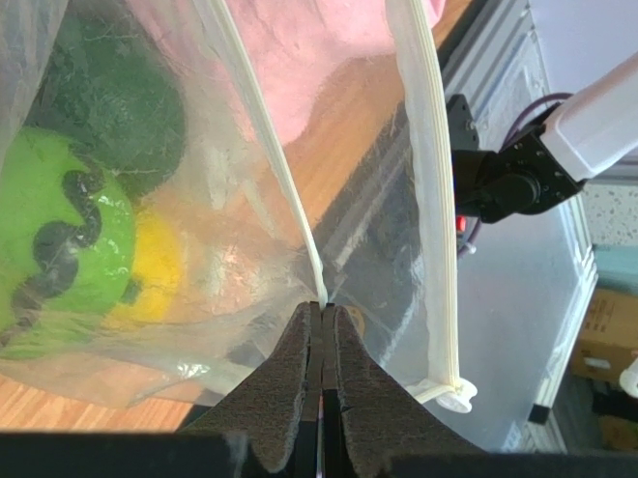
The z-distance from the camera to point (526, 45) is 77.0 centimeters.
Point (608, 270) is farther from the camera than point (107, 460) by 342.6 centimeters.
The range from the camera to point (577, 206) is 99.5 centimeters.
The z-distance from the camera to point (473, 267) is 71.6 centimeters.
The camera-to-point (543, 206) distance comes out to 51.4 centimeters.
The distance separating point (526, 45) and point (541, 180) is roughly 33.8 centimeters.
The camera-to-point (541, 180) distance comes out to 50.1 centimeters.
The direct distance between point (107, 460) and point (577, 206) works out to 105.3 centimeters.
